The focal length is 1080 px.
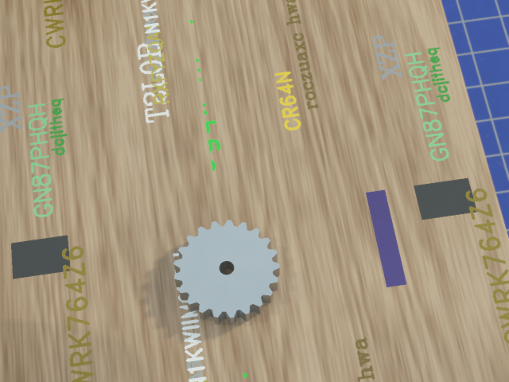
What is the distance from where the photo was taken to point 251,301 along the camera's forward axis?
1.733 feet

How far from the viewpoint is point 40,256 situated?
1.812 ft

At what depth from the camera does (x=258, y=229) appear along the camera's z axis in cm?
54.6

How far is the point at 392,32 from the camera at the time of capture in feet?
2.008

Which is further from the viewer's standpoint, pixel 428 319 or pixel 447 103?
pixel 447 103

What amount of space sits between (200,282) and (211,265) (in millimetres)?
10

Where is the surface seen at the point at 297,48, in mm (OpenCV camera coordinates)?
(24, -81, 608)

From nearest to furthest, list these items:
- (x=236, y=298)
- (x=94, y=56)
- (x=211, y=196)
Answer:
(x=236, y=298) < (x=211, y=196) < (x=94, y=56)

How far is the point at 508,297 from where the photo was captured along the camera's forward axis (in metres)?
0.538

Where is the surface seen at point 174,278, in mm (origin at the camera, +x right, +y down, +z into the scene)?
(-40, 44, 545)

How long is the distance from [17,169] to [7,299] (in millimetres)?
74

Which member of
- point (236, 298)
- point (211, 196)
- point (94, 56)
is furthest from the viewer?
point (94, 56)

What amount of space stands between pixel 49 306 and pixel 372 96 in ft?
0.679

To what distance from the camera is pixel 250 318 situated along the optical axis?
53.5cm

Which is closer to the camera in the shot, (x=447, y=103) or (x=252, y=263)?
(x=252, y=263)

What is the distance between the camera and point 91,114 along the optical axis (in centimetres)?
59.1

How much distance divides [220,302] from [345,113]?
13.2cm

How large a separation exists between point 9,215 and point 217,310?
0.125 meters

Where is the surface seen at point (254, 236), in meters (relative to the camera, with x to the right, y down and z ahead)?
(0.000, 0.023, 0.544)

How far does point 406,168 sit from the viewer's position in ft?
1.876

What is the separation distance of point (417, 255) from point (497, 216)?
0.048 m

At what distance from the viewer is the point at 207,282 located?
1.749ft
